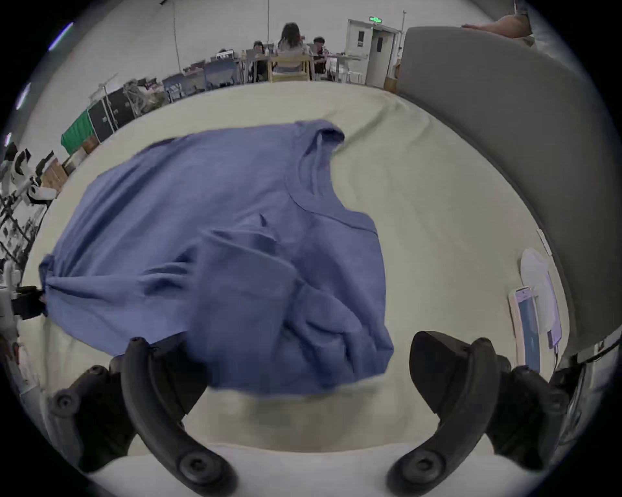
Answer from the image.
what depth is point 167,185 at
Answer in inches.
7.4in
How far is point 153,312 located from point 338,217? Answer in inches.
7.0in
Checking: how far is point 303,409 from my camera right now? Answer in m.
0.091m
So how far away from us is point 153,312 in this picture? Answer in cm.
10.9cm
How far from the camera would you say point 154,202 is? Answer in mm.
174mm
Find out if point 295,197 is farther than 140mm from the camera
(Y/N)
Y
